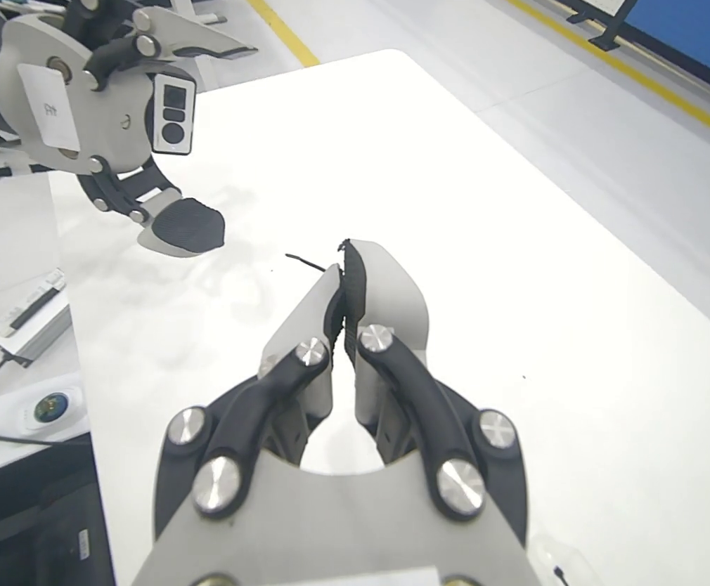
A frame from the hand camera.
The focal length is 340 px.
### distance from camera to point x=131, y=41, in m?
0.14 m

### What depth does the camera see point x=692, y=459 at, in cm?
29 cm

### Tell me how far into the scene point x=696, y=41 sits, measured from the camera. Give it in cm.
146 cm

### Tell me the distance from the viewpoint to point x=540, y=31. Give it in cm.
173 cm

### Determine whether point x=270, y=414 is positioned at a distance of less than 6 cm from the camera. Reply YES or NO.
NO

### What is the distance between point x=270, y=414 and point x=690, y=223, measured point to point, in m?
1.79 m

